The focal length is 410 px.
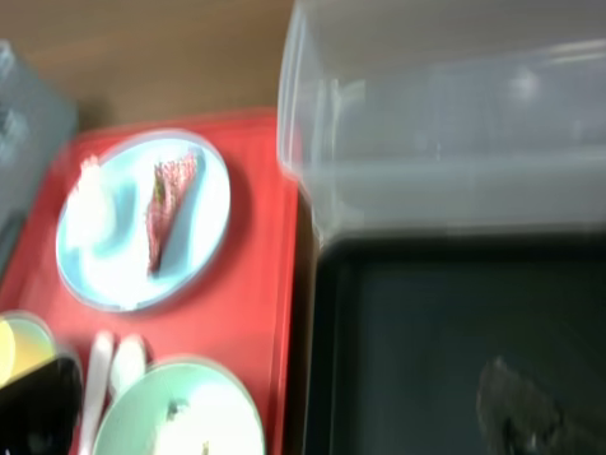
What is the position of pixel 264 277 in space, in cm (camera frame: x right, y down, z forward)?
(-3.3, 4.2, 34.8)

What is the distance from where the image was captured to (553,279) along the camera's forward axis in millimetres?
297

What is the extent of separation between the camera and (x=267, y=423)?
295mm

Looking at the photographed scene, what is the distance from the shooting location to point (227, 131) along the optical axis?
1.382ft

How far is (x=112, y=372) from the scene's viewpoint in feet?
1.090

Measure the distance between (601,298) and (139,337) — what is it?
348 mm

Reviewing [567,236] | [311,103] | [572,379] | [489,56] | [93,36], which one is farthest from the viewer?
[93,36]

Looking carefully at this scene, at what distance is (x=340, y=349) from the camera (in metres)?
0.308

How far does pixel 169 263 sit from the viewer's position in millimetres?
369

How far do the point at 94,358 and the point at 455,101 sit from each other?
391mm

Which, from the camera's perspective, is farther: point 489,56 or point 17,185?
point 17,185

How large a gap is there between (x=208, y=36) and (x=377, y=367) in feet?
1.438

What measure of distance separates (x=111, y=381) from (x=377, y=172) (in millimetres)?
269

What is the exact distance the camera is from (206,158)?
39.8cm

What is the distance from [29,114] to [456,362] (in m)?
0.481

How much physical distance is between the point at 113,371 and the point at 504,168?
32.5cm

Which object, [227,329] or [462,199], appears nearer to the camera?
[462,199]

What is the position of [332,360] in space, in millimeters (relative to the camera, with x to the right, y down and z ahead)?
(21, 97, 304)

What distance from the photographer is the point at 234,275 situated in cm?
35.4

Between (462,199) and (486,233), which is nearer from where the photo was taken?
(462,199)

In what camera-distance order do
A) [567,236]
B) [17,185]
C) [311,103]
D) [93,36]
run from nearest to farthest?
[567,236]
[311,103]
[17,185]
[93,36]

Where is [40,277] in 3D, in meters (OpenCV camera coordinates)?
(-0.267, 0.051, 0.401)

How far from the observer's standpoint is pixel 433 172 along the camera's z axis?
0.247 metres
